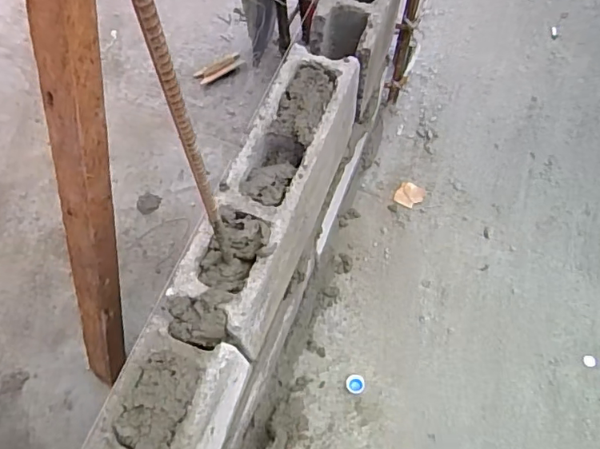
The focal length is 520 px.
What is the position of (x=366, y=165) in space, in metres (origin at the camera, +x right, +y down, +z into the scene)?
(0.146, -0.129, 1.130)

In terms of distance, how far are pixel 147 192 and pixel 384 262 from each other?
0.531 m

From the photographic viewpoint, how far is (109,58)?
130.9 cm

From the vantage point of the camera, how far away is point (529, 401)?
94.5 cm

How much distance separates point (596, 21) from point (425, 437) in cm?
108.9

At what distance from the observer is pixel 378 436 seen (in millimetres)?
928

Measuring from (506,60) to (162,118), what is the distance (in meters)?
0.834

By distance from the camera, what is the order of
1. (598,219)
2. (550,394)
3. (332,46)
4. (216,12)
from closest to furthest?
(332,46)
(550,394)
(598,219)
(216,12)

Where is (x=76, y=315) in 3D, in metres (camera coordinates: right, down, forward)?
(-0.446, 0.181, 1.032)

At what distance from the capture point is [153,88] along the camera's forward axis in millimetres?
1258

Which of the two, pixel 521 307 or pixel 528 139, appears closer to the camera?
pixel 521 307

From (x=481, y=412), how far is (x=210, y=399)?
614mm

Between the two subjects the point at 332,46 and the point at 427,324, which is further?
the point at 427,324

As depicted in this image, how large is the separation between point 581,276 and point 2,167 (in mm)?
1271

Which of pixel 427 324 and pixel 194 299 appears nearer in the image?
pixel 194 299

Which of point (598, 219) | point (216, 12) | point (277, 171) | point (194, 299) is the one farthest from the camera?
point (216, 12)

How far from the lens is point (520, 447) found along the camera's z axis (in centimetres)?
91.5

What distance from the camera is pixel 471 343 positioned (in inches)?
38.77

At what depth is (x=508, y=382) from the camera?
958 millimetres

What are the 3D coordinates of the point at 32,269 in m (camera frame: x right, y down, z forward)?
(-0.554, 0.094, 1.070)

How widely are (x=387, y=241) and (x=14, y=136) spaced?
2.935 ft

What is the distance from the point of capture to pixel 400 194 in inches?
43.85

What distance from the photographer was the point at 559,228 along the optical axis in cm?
107.0
